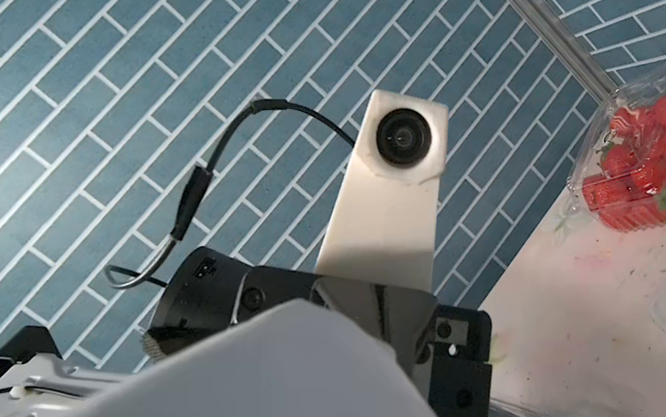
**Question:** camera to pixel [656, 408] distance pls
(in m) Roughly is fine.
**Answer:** 0.40 m or so.

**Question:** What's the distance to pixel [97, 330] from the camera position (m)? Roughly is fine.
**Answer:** The camera is 0.76 m from pixel [97, 330].

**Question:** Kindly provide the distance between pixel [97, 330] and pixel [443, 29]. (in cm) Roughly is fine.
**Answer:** About 63 cm.

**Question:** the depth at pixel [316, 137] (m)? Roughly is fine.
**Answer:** It's roughly 0.76 m from the lens.

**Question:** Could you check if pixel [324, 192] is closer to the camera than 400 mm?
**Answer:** no

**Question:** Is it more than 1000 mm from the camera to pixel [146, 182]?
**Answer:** no

